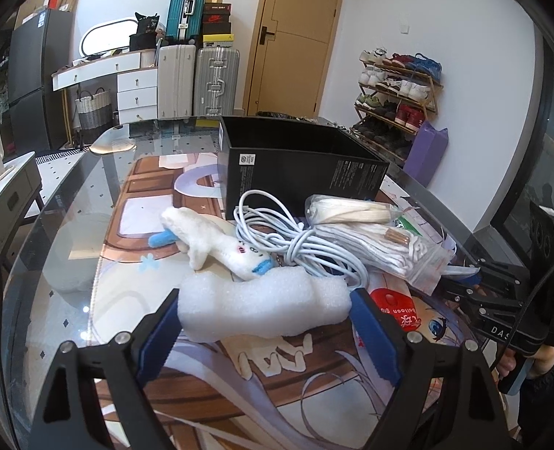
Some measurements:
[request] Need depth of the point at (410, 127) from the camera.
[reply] 122 cm
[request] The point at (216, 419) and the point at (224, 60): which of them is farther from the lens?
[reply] the point at (224, 60)
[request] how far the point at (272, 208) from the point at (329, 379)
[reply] 15 cm
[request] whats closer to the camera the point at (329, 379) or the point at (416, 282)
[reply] the point at (329, 379)
